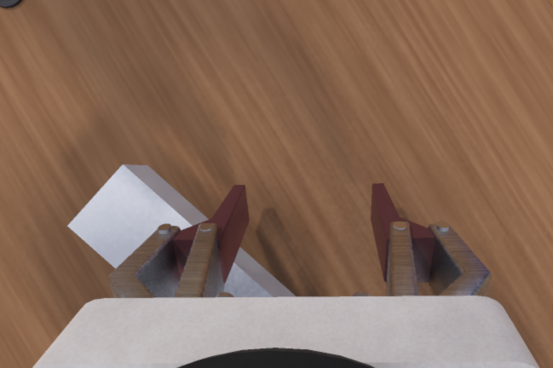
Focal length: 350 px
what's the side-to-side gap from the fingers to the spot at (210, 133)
left: 5.2 centimeters
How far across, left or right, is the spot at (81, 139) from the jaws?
left: 11.8 centimeters
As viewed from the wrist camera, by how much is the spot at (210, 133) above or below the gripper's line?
up: 2.5 centimeters
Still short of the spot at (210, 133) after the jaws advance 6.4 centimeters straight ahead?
nope
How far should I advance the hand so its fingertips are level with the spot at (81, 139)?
2.6 centimeters
